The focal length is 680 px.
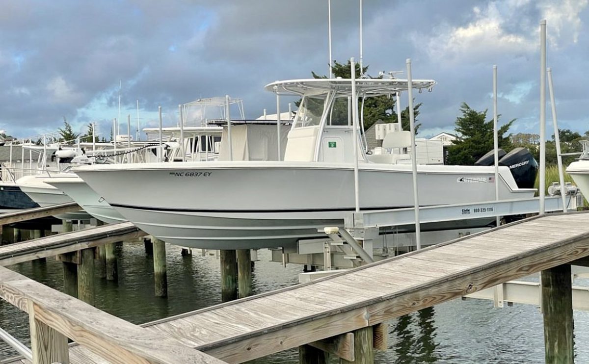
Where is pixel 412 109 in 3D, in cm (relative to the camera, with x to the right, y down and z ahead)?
(166, -103, 953)

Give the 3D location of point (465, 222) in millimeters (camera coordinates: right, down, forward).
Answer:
(3367, 807, 13289)

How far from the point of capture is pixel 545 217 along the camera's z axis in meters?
8.75

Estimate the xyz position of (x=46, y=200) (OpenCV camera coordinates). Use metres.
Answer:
(-8.14, 0.61, 22.20)

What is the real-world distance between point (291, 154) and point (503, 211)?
3.95 m

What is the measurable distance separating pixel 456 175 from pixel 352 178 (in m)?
2.24

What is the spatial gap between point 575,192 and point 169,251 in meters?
16.4

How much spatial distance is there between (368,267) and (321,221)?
13.6ft

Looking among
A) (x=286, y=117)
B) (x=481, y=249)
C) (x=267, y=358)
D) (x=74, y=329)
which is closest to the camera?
(x=74, y=329)

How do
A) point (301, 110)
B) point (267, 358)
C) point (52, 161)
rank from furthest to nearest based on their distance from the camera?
1. point (52, 161)
2. point (301, 110)
3. point (267, 358)

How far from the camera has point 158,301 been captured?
1596cm

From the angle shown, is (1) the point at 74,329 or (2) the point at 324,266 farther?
(2) the point at 324,266

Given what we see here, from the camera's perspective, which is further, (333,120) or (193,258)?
(193,258)

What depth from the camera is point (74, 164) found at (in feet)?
67.6

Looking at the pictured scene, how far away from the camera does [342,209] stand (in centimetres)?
1174

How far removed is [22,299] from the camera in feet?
13.9

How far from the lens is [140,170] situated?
11.3 m

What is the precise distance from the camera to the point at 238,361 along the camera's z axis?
17.5 feet

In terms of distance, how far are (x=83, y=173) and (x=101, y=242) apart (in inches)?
83.6

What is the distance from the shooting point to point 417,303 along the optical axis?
20.3ft

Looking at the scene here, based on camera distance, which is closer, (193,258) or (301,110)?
(301,110)

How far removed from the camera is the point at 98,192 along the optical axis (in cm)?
1211

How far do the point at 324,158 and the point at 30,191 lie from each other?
13.6m
